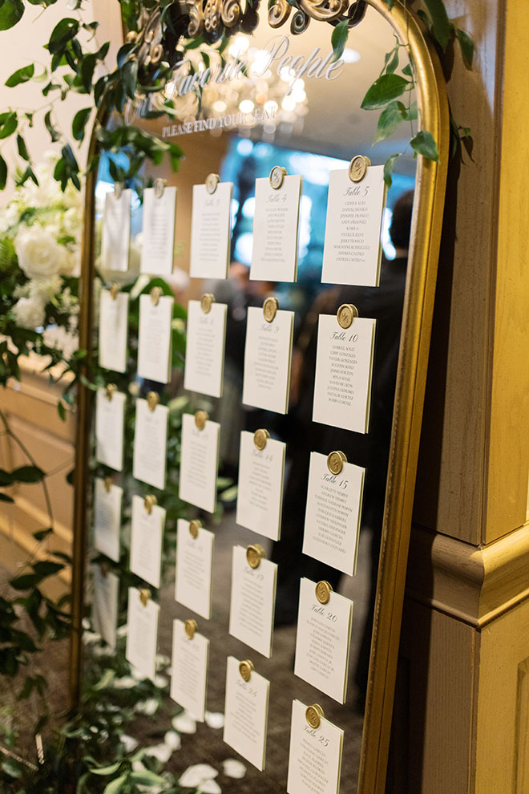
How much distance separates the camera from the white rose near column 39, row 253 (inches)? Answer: Approximately 76 inches
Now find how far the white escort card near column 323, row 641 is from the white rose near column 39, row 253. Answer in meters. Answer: Approximately 0.83 meters
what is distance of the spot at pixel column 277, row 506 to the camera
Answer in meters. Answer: Approximately 1.66 meters
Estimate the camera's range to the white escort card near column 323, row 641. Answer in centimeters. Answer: Approximately 159 centimeters
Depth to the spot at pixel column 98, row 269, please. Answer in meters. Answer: Approximately 2.02 meters
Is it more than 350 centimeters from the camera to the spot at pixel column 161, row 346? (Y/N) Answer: N
